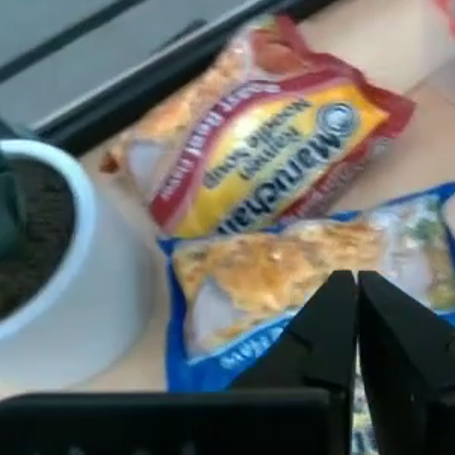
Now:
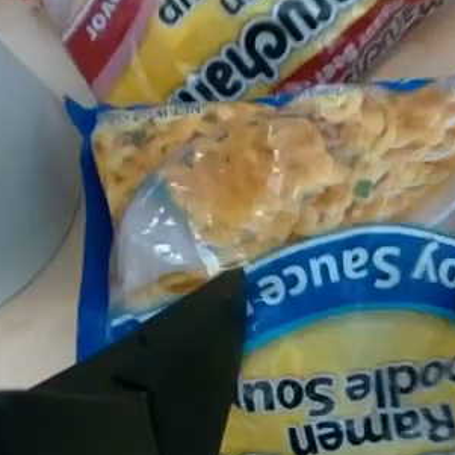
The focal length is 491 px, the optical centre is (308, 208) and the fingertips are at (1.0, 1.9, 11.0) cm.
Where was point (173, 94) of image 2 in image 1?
[212, 227]
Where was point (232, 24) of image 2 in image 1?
[246, 186]
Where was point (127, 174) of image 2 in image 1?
[195, 276]
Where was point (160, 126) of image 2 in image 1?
[212, 248]
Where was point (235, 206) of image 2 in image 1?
[257, 291]
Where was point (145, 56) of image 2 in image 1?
[196, 208]
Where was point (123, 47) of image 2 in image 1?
[183, 203]
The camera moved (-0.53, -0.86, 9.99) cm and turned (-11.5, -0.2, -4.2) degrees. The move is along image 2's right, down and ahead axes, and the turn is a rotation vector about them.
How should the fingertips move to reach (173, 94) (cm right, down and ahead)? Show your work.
Match in image 1: (212, 227)
Lens distortion: small
With the camera's turn undone = (212, 227) rotated by (11.5, 0.2, 4.2) degrees = (215, 121)
Shift in x = 215 - 173 = 42 px
Pixels from centre = 215 - 308 = -93 px
Depth = (focal length · move right - pixels from centre · move ahead) / shift = (491 · (-0.53) - (-93) · 9.99) / 42 = (-260.23 - (-929.07)) / 42 = 668.84 / 42 = 15.9 cm
Right of the camera = (x - centre x) · depth / focal length = (173 - 308) · 15.9 / 491 = -4.4 cm
Down from the camera = (y - centre y) · depth / focal length = (94 - 208) · 15.9 / 491 = -3.7 cm
Offset = (right, down, depth) - fingertips = (-4.4, -3.7, 15.9) - (1.0, 1.9, 11.0) = (-5.4, -5.6, 4.9) cm
Between the fingers? no
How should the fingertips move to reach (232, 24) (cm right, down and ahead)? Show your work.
Match in image 1: (246, 186)
Lens distortion: small
With the camera's turn undone = (246, 186) rotated by (11.5, 0.2, 4.2) degrees = (251, 80)
Shift in y = 80 - 24 = 56 px
Pixels from centre = 80 - 208 = -128 px
Depth = (focal length · move down - pixels from centre · move ahead) / shift = (491 · (-0.86) - (-128) · 9.99) / 56 = (-422.26 - (-1278.72)) / 56 = 856.46 / 56 = 15.3 cm
Right of the camera = (x - centre x) · depth / focal length = (232 - 308) · 15.3 / 491 = -2.4 cm
Down from the camera = (y - centre y) · depth / focal length = (24 - 208) · 15.3 / 491 = -5.7 cm
Offset = (right, down, depth) - fingertips = (-2.4, -5.7, 15.3) - (1.0, 1.9, 11.0) = (-3.4, -7.6, 4.3) cm
Between the fingers? no
